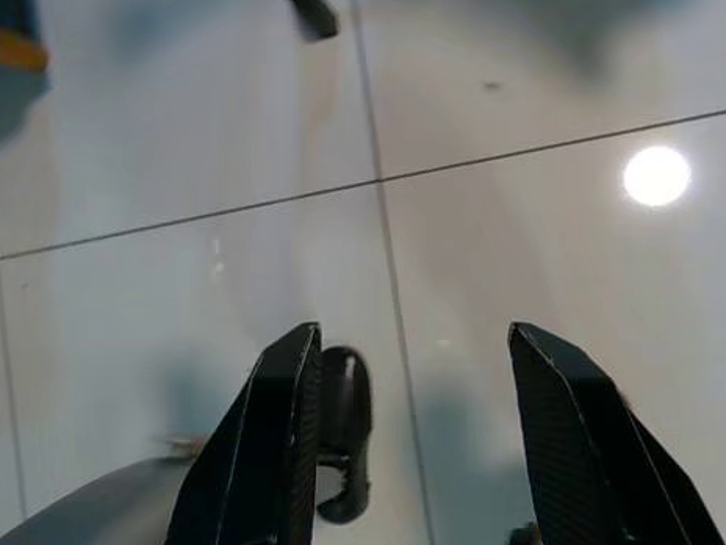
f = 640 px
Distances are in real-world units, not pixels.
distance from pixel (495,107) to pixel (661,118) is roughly 16.2 cm
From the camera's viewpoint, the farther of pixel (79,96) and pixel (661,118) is pixel (79,96).
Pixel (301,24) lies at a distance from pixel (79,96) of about 31.6 cm.
